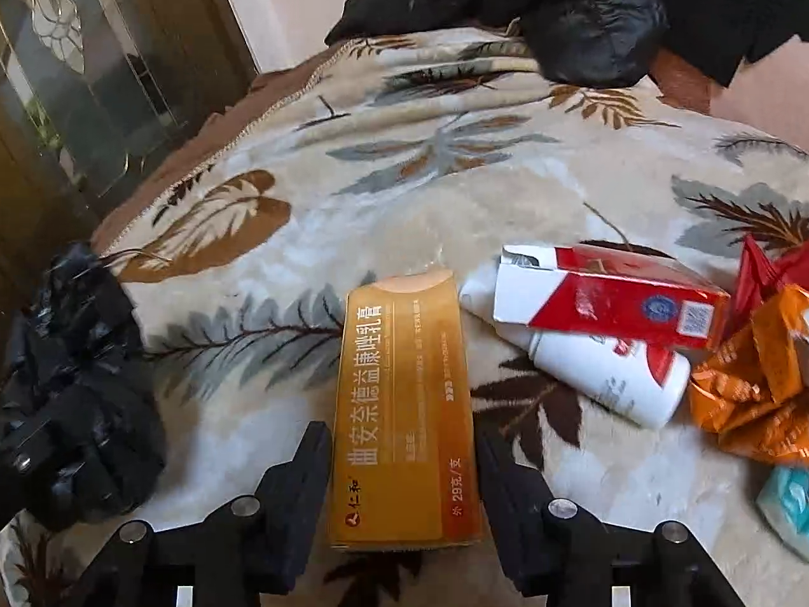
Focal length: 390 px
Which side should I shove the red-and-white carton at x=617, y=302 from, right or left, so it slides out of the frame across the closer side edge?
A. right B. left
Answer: B. left
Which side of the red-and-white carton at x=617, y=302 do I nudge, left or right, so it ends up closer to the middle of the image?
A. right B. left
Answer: A. right
